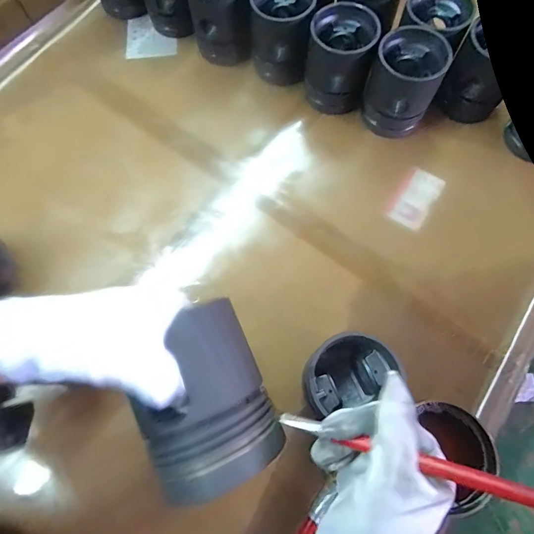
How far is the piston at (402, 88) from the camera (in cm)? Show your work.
Edges: (429, 28), (376, 134)
Actual size ≈ 16.8 cm
Size in pixels = √((429 − 376)² + (134 − 28)²) = 119 px
Focal length ≈ 370 px
Depth = focal length × actual size / size in pixels = 370 × 16.8 / 119 = 52.2 cm
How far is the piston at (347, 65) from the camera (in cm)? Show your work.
Edges: (354, 2), (319, 112)
Actual size ≈ 16.9 cm
Size in pixels = √((354 − 319)² + (112 − 2)²) = 115 px
Depth = focal length × actual size / size in pixels = 370 × 16.9 / 115 = 54.4 cm
